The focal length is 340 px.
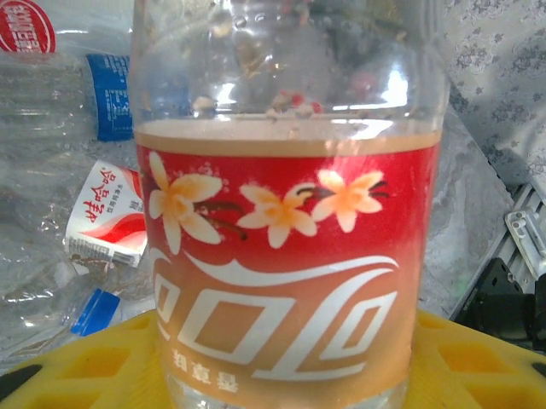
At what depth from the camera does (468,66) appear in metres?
0.586

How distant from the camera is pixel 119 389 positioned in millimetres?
65

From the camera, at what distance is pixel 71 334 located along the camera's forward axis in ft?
0.776

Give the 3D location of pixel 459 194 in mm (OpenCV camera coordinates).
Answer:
(273, -16, 498)

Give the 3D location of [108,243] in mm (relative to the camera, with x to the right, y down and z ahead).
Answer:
(-110, 25, 217)

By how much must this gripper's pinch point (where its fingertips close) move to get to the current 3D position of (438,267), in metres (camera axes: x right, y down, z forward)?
(0.207, 0.047, 0.339)

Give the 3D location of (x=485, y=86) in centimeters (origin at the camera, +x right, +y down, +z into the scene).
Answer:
(36.6, -20.9, 58.4)

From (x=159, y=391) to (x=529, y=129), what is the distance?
2.297 ft

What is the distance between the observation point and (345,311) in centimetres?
5.3

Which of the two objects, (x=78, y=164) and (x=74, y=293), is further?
(x=78, y=164)

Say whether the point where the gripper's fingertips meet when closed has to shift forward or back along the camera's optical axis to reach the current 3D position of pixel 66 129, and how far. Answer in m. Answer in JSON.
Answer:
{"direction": "forward", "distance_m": 0.160}

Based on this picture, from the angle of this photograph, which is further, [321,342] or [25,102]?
[25,102]

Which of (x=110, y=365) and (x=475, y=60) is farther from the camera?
(x=475, y=60)

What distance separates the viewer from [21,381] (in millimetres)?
59

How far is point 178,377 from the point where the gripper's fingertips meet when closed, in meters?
0.037

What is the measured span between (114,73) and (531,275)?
2.056ft

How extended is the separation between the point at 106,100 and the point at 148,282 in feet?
0.467

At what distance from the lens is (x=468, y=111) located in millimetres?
622

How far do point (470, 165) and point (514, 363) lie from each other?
1.787 ft

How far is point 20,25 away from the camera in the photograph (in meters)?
0.231

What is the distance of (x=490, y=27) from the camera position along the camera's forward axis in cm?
53.7

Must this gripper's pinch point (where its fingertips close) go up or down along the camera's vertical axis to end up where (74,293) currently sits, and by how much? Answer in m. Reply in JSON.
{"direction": "down", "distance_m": 0.030}

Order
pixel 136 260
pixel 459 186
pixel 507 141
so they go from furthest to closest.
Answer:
pixel 507 141 → pixel 459 186 → pixel 136 260

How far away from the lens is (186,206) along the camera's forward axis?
53 millimetres

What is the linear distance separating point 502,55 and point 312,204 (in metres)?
0.663

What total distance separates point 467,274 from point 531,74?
1.137 feet

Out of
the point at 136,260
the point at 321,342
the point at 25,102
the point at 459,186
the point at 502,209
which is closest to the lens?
the point at 321,342
